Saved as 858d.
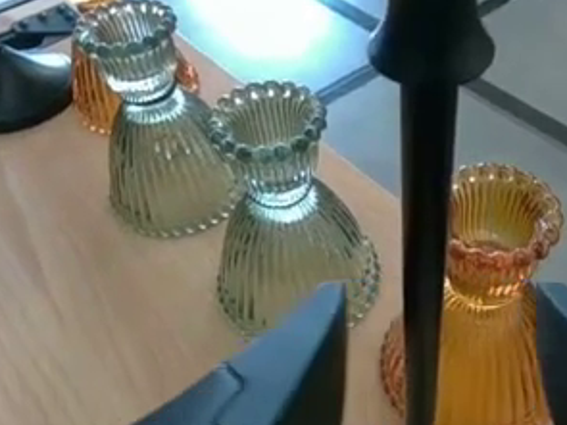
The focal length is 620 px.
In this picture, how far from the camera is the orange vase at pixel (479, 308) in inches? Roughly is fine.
Roughly 7 inches
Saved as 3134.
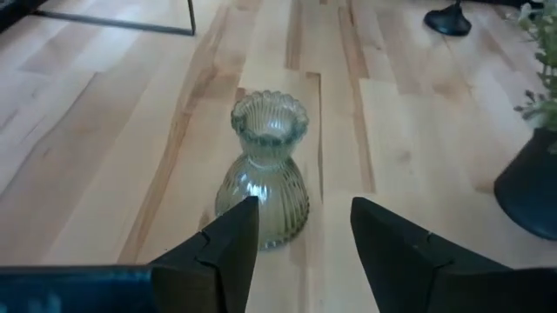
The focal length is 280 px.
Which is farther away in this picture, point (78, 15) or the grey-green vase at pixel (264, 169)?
Point (78, 15)
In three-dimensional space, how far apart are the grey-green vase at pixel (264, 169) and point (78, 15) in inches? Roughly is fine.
Roughly 14 inches
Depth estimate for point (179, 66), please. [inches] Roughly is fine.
Roughly 12 inches
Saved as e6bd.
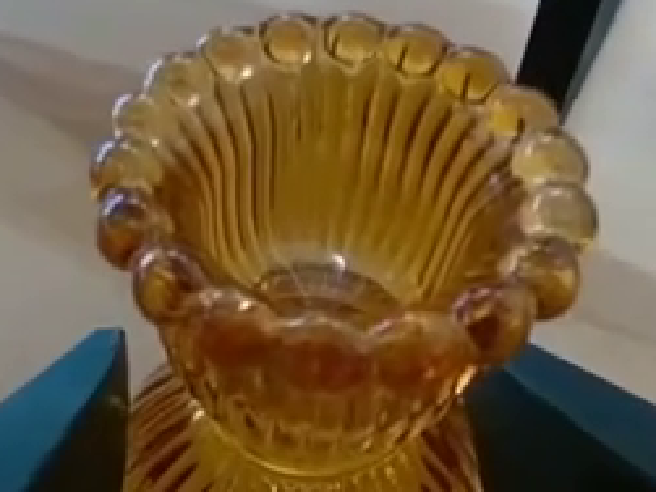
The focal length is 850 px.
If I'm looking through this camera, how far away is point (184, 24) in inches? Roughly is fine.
Roughly 9 inches
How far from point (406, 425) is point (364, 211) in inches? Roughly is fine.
Roughly 1 inch
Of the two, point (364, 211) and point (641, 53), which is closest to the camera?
Point (364, 211)
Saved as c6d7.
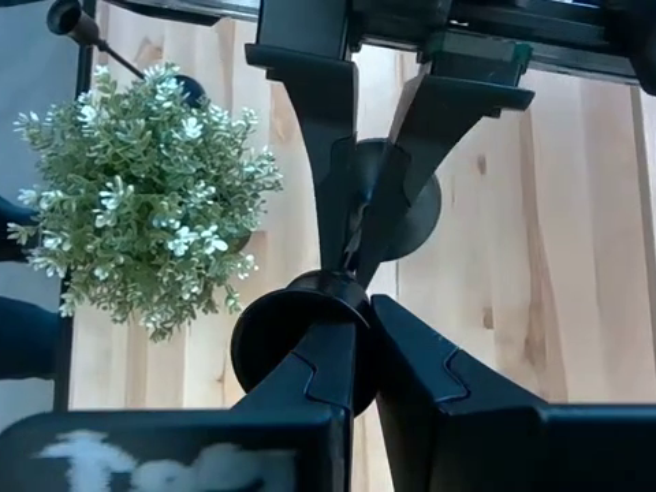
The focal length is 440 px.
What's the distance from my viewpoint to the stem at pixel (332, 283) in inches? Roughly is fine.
Roughly 4 inches
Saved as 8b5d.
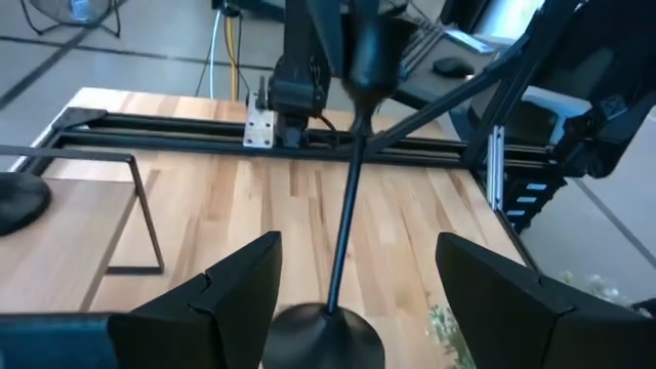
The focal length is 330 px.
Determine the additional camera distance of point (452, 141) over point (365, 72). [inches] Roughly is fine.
Roughly 22 inches
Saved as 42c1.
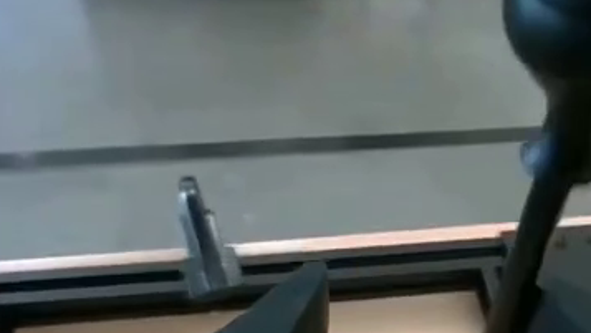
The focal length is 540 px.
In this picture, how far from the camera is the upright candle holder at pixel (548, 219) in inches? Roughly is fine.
Roughly 3 inches
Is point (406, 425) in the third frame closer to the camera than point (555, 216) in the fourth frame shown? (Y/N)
Y
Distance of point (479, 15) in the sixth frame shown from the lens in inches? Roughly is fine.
Roughly 88 inches
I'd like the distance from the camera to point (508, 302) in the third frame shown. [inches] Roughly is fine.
Roughly 3 inches
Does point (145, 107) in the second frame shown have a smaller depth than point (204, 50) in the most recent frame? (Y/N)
Y
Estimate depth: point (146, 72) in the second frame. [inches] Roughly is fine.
Roughly 12 inches
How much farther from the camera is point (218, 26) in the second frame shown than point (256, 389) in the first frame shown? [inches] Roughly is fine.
12 inches
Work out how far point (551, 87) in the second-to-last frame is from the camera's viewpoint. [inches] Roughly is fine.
Roughly 24 inches
